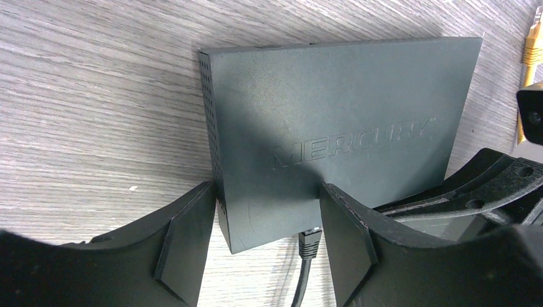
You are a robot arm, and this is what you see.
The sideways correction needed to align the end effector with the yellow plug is 8 inches to the right.
